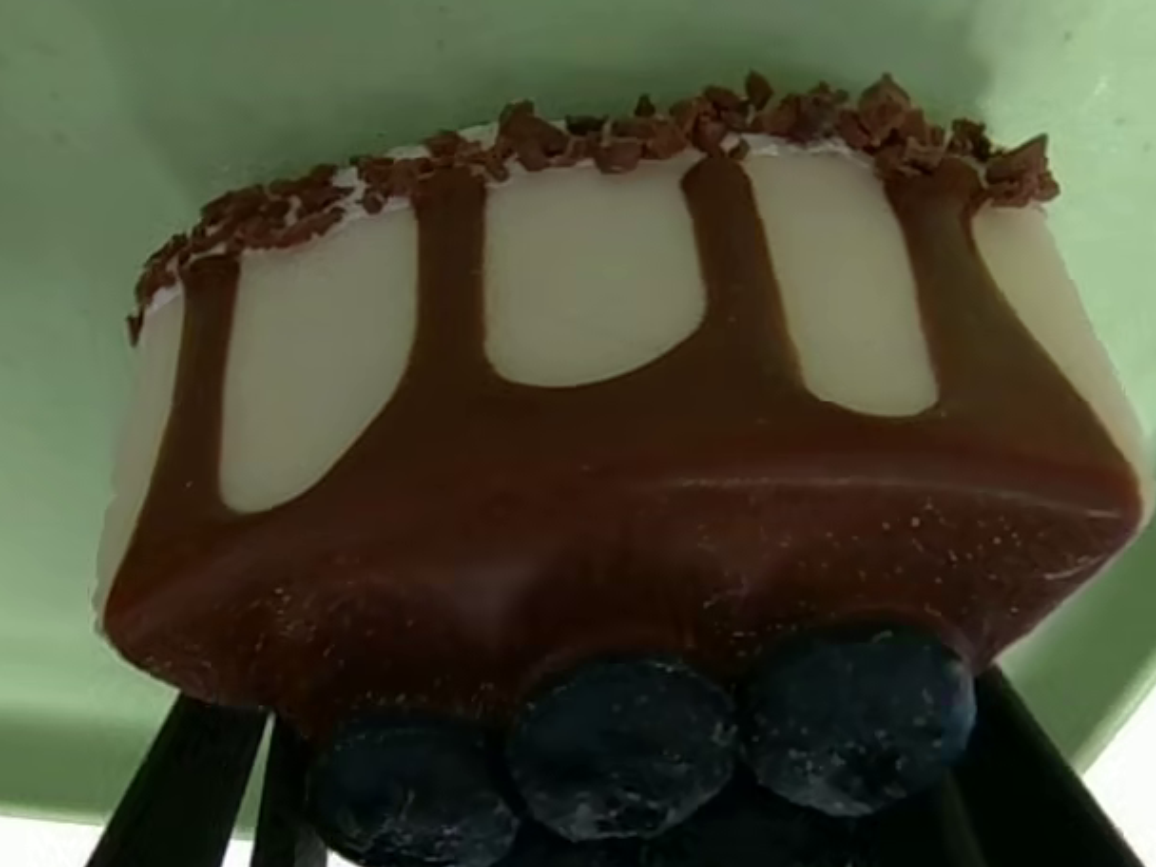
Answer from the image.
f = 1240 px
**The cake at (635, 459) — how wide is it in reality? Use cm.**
7.1

